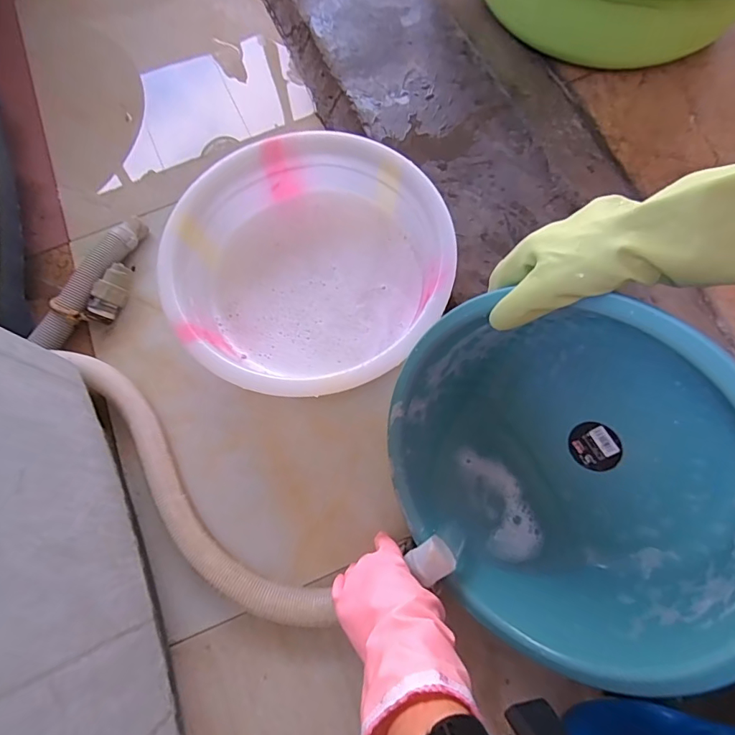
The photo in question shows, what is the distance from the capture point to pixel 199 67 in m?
0.77

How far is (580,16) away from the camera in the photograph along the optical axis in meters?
0.67

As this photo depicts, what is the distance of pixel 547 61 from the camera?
0.79m

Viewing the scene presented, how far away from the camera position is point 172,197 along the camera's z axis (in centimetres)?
75.2

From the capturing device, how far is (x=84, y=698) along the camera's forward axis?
1.144ft

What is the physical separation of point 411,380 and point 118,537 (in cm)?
34.7

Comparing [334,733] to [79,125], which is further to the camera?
[79,125]

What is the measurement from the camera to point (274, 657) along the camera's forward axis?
0.52 metres

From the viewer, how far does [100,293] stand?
64.3 cm

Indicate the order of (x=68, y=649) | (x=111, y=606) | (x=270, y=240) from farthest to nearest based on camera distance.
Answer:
(x=270, y=240) > (x=111, y=606) > (x=68, y=649)

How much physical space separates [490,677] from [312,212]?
614 mm

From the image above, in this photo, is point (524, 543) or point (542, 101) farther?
point (542, 101)

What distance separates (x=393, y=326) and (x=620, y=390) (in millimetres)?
264

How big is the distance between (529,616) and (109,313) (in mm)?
658

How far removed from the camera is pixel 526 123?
68.8 centimetres

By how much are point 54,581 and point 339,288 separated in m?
0.42

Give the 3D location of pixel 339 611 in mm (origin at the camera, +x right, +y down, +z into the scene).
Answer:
(-27, 242, 450)

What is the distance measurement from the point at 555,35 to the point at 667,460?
690 millimetres

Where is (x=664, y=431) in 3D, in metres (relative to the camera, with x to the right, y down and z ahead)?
(0.282, 0.061, 0.430)

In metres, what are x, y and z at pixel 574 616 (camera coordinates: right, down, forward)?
(0.203, 0.244, 0.443)

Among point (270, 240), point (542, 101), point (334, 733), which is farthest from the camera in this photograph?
point (542, 101)

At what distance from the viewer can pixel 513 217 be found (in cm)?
63.5

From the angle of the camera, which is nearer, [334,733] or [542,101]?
[334,733]
